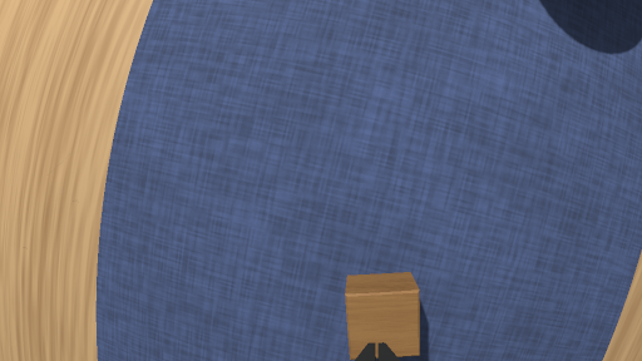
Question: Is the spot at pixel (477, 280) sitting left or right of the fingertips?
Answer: Right.

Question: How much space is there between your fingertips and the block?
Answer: 5.9 centimetres.

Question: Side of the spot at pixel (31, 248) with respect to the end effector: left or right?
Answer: Left.

